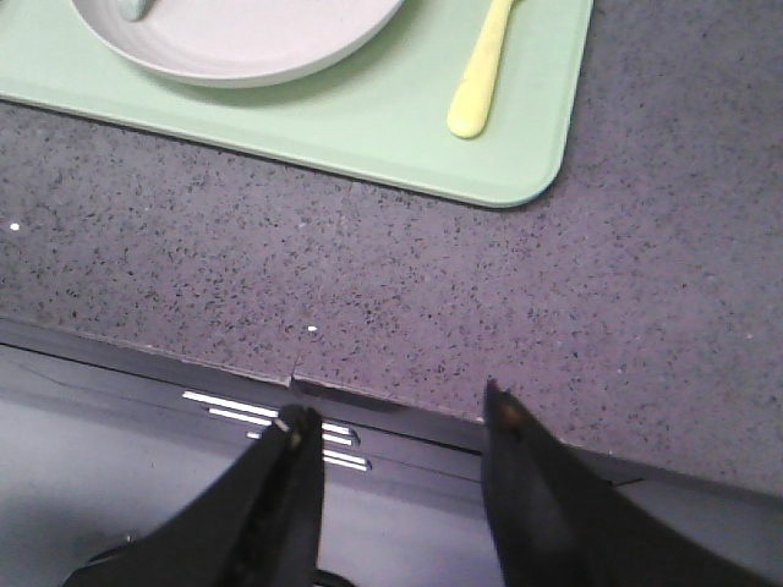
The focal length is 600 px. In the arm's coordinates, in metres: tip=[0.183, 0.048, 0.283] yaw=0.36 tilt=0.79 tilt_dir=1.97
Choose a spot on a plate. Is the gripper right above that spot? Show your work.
Plate: at (218, 43)
Where the gripper would land: (430, 544)
Offset right in the picture ~ -0.115 m
Offset up in the picture ~ 0.275 m
Picture right, in the arm's axes = (cos(yaw), sin(yaw)) = (cos(0.36), sin(0.36)) = (0.936, 0.352)
Picture up, in the arm's axes = (-sin(yaw), cos(yaw)) = (-0.352, 0.936)
Move = offset right * picture right + offset up * picture up = -0.115 * (0.936, 0.352) + 0.275 * (-0.352, 0.936) = (-0.204, 0.217) m
Goal = tip + move = (0.183, 0.048) + (-0.204, 0.217) = (-0.021, 0.265) m
Length of the move = sqrt((-0.204)**2 + 0.217**2) = 0.298 m
Lined up (within 0.02 m)? 0.298 >= 0.02, so no
